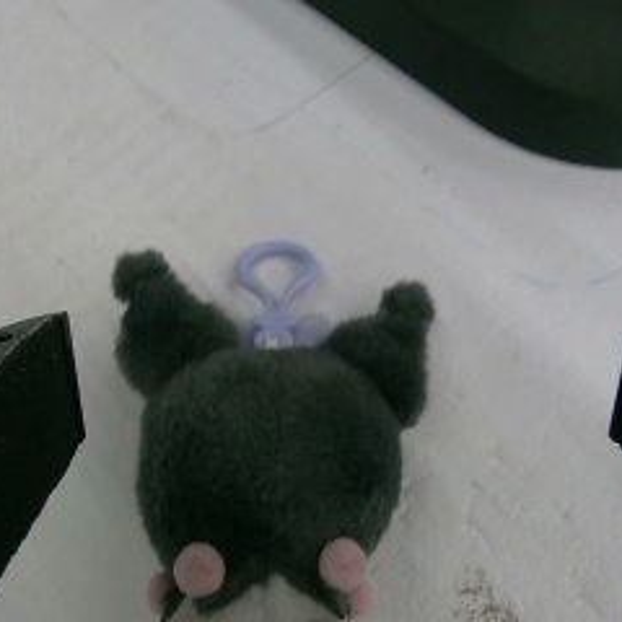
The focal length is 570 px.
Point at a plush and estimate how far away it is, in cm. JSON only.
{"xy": [268, 475], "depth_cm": 11.6}
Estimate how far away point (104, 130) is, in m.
0.220
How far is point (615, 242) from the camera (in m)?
0.196
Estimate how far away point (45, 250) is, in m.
0.198
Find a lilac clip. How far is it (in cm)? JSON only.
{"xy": [276, 325], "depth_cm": 16.7}
